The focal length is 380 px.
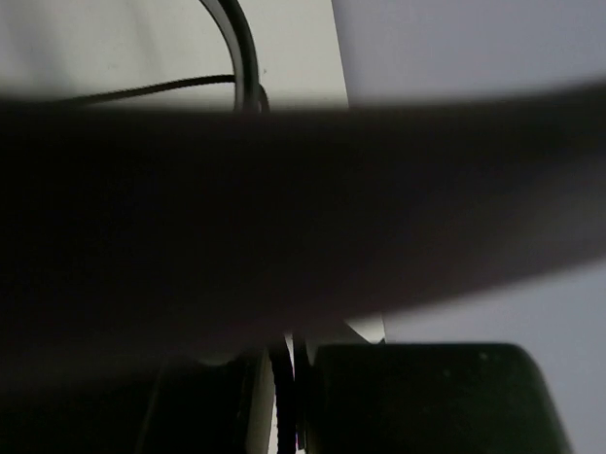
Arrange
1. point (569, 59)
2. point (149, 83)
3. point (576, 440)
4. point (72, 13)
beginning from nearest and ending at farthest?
point (576, 440) → point (72, 13) → point (149, 83) → point (569, 59)

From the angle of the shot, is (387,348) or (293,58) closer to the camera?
(387,348)

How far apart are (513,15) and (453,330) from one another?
455 mm

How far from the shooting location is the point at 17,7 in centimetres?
26.5

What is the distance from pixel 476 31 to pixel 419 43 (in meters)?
0.07

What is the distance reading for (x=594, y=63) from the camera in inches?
15.75

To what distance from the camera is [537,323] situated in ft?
1.76

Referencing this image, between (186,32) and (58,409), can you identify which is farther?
(186,32)

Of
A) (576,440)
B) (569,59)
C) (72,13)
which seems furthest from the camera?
(569,59)

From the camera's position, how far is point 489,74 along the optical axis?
462mm

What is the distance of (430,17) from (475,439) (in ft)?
1.81

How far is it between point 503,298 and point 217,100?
1.568ft

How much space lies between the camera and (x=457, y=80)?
0.49 m

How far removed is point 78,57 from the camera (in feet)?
0.97

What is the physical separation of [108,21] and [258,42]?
0.563 ft

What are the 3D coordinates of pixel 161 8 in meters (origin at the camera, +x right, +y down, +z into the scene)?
(-0.129, -0.200, 0.346)

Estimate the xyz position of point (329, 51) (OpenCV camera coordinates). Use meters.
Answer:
(0.037, -0.248, 0.538)

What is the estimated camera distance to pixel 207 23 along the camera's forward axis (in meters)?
0.38

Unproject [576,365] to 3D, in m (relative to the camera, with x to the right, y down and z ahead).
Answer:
(0.379, 0.191, 0.520)

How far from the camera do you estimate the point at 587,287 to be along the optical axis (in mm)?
480

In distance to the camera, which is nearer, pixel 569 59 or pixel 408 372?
pixel 408 372

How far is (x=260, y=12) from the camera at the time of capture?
43.6 cm

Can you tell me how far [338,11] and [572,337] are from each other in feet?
1.85
